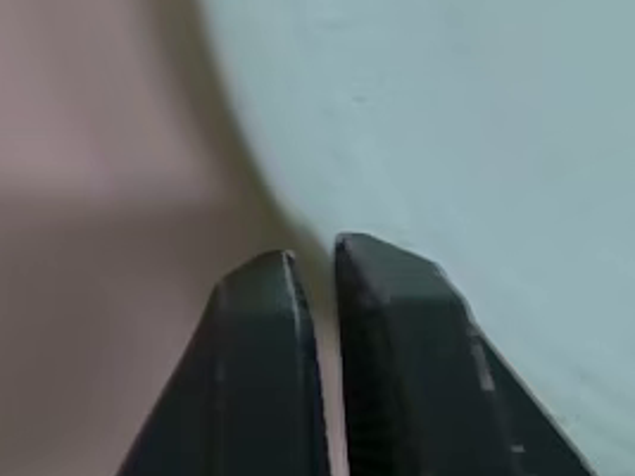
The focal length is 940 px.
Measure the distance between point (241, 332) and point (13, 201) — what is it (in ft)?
0.193

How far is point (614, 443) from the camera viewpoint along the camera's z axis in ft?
0.408

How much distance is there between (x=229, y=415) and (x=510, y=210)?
68 millimetres

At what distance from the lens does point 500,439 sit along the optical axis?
0.068 m

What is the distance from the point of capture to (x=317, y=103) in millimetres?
124

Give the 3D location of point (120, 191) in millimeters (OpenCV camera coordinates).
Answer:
(-27, -6, 128)

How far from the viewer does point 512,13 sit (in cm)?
13.3

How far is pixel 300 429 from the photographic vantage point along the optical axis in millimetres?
68

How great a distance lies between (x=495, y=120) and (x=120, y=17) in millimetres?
56

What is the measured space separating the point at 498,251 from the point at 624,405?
0.026m

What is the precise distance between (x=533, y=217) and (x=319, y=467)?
0.229 ft

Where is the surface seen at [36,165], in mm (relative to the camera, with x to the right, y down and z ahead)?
(-39, -10, 126)

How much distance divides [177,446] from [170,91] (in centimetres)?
7.6

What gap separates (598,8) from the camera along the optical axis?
5.32 inches

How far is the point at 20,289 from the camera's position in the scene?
118mm

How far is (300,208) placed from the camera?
0.395ft

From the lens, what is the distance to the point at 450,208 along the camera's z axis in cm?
12.5

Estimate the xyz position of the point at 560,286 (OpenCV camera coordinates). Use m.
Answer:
(0.031, 0.006, 0.127)
